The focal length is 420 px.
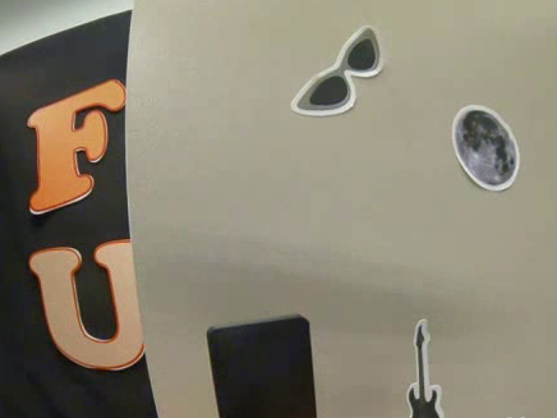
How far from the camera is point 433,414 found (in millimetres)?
185

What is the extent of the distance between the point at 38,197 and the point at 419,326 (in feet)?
3.178

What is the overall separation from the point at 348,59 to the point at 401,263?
0.120m

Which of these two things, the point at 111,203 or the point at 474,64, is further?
the point at 111,203

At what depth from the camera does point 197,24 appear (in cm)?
19.1

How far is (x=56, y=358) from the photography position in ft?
2.725

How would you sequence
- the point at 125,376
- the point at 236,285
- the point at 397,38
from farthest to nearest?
the point at 125,376 → the point at 397,38 → the point at 236,285

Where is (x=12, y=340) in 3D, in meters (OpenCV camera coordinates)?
(-0.680, 0.343, 0.853)

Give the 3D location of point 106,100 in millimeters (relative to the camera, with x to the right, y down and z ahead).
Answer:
(-398, -312, 909)

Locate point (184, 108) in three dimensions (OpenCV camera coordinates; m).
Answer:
(-0.042, -0.054, 0.184)

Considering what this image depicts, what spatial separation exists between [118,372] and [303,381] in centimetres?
83.0

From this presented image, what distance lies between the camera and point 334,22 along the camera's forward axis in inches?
7.85

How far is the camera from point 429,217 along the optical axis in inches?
7.82

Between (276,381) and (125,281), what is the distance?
77.1 cm

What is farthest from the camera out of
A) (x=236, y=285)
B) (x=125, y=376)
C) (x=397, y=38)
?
(x=125, y=376)

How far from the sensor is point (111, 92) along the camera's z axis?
91.0 cm

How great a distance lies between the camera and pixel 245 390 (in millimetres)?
127

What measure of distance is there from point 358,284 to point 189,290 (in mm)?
76

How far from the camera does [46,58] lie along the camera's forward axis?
3.226 ft

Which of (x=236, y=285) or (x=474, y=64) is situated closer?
(x=236, y=285)

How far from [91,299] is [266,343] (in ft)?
2.718

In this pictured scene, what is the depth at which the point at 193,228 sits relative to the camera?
17.5cm

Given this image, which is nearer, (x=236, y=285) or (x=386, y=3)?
(x=236, y=285)
